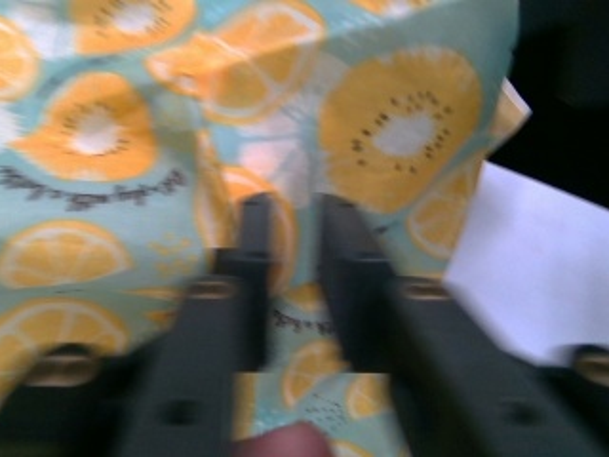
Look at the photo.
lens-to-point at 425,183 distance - 14 cm
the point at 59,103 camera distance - 13 cm
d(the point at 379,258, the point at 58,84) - 12 cm
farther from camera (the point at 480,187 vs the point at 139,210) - the point at 480,187
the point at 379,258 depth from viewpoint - 8 cm
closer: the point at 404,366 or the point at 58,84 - the point at 404,366
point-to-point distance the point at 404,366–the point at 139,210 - 8 cm
